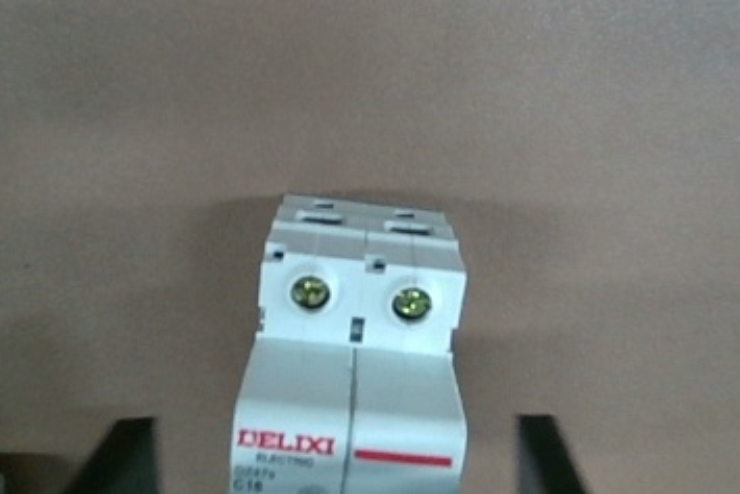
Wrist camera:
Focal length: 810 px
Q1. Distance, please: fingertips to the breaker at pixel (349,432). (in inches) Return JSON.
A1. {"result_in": 1.6}

